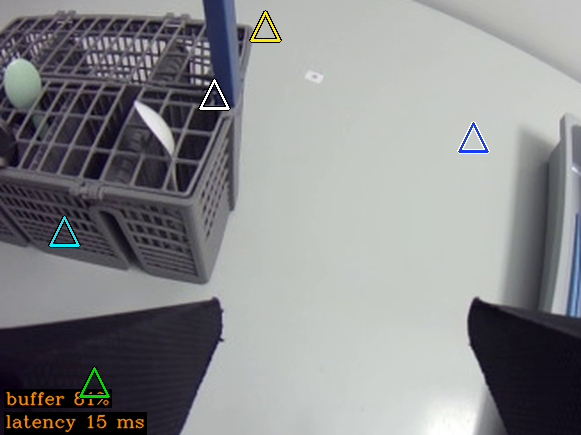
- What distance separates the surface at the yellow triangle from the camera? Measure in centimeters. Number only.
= 45.6
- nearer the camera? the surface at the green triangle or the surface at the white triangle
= surface at the green triangle
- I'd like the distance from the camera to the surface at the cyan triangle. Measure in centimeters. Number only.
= 23.7
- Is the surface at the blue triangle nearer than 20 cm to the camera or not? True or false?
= False.
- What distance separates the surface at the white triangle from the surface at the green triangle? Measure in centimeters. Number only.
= 18.7
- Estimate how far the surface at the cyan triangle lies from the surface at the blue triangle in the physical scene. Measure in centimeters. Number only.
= 39.4
